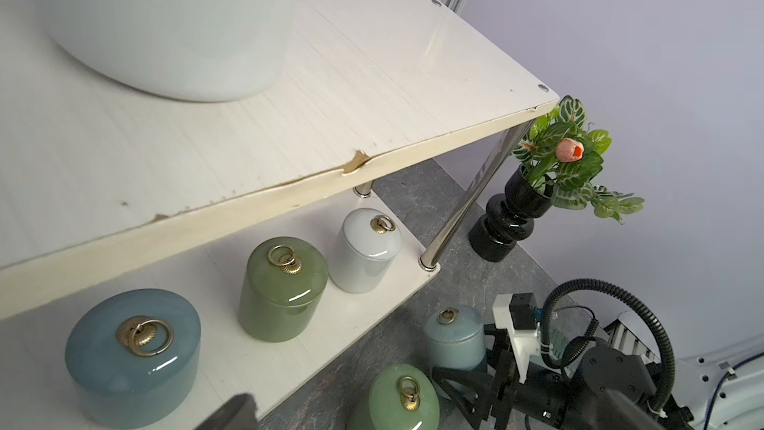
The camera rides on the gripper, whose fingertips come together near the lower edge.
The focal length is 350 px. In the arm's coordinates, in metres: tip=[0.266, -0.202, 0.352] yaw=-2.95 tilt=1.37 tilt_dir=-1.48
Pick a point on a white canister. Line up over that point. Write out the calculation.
White canister: at (368, 244)
Spot straight below the gripper: (419, 412)
Error right in the picture ≈ 0.022 m (measured in the arm's xy plane; from this camera angle, the point appears left of the landing spot)
Error up in the picture ≈ 0.240 m
Picture right, in the arm's axes = (cos(yaw), sin(yaw)) = (cos(-2.95), sin(-2.95)) = (-0.982, -0.190)
Picture up, in the arm's axes = (-sin(yaw), cos(yaw)) = (0.190, -0.982)
Move = error right · picture right + error up · picture up = 0.022 · (-0.982, -0.190) + 0.240 · (0.190, -0.982) = (0.024, -0.240) m
Goal = tip + move = (0.266, -0.202) + (0.024, -0.240) = (0.290, -0.442) m
Distance to move = √(0.024² + (-0.240)²) = 0.241 m
Lined up to begin with (within 0.02 m)? 0.241 ≥ 0.02, so no
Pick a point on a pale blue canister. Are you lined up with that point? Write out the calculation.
Pale blue canister: at (131, 350)
Spot straight below the gripper: (419, 412)
Error right in the picture ≈ -0.127 m
Error up in the picture ≈ 0.084 m
Picture right, in the arm's axes = (cos(yaw), sin(yaw)) = (cos(-2.95), sin(-2.95)) = (-0.982, -0.190)
Picture up, in the arm's axes = (-sin(yaw), cos(yaw)) = (0.190, -0.982)
Move = error right · picture right + error up · picture up = -0.127 · (-0.982, -0.190) + 0.084 · (0.190, -0.982) = (0.141, -0.058) m
Goal = tip + move = (0.266, -0.202) + (0.141, -0.058) = (0.407, -0.260) m
Distance to move = √(0.141² + (-0.058)²) = 0.152 m
Lined up (within 0.02 m)? 0.152 ≥ 0.02, so no
